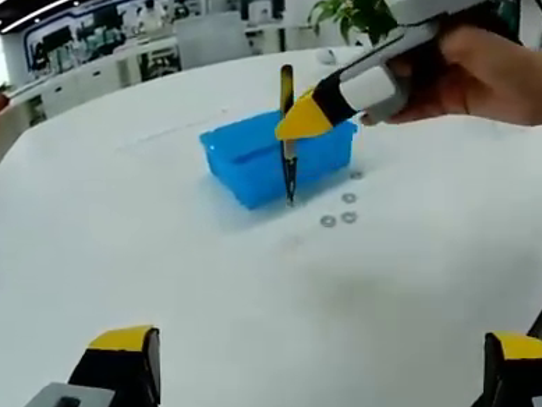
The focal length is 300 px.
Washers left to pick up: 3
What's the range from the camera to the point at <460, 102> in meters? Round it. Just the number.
0.17

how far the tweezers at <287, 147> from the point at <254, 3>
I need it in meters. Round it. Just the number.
3.42

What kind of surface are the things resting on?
They are on a white tabletop.

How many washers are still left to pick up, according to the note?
3 washers

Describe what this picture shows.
A hand-held gripper with yellow tips holds a slim pointed tool upright in front of a blue plastic bin, with a few small metal rings lying nearby on a white table.

